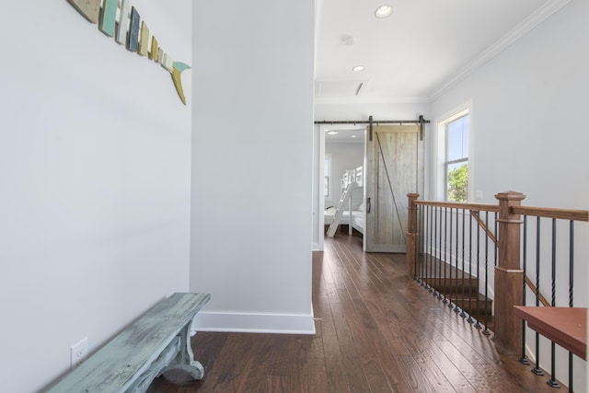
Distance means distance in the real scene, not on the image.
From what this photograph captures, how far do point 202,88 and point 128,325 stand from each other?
1590 mm

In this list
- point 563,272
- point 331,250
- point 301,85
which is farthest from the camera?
point 331,250

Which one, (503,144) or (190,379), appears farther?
(503,144)

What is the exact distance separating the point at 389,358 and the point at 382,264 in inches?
88.2

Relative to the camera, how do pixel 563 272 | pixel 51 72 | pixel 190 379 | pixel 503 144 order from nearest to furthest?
pixel 51 72 < pixel 190 379 < pixel 563 272 < pixel 503 144

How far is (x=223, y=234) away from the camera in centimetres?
182

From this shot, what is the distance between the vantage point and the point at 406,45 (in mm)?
2803

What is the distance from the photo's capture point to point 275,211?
182cm

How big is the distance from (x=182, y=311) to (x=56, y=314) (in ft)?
1.71

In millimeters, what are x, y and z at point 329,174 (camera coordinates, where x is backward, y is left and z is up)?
(-7832, -1150, 717)

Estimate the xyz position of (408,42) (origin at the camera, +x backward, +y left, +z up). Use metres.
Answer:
(-2.75, -1.29, 1.75)

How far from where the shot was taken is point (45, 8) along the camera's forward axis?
2.67ft

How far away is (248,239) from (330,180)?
20.5 ft

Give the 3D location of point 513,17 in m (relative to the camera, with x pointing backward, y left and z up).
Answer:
(-2.39, -2.17, 1.77)

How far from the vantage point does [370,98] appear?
429 cm

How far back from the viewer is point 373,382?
1343mm

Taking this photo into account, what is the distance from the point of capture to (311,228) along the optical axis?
1823 mm

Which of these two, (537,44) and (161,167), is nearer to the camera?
(161,167)

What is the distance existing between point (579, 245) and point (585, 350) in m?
2.27

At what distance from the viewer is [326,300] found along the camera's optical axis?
2.39 m

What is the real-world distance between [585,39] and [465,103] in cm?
144

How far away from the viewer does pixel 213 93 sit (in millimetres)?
1820

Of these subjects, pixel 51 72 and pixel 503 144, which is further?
pixel 503 144
